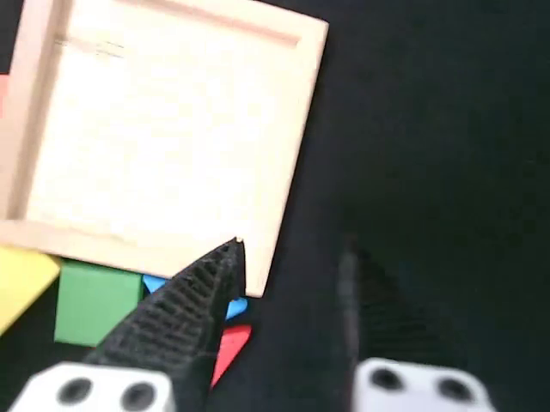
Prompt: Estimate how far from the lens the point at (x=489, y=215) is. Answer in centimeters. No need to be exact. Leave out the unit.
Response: 18

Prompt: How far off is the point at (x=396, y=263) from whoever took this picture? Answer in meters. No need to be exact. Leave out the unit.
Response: 0.18

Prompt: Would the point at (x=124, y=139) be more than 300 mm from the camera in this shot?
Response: No

